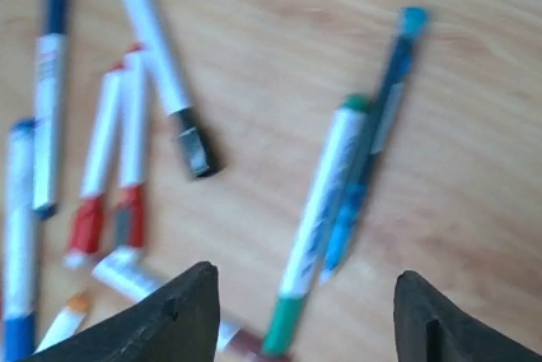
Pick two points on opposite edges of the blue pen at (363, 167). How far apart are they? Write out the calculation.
True size ≈ 12.0 cm
Edge pixels: (326, 279), (418, 7)
Size in the image = √((418 - 326)² + (279 - 7)²) = 287 px
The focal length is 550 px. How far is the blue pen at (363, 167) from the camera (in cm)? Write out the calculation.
Distance = focal length × true size / size in the image = 550 × 12.0 / 287 = 23.0 cm
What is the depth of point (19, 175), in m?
0.301
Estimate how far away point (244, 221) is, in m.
0.264
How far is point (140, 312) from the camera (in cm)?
10.6
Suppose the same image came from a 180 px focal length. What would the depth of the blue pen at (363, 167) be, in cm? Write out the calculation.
Distance = focal length × true size / size in the image = 180 × 12.0 / 287 = 7.5 cm
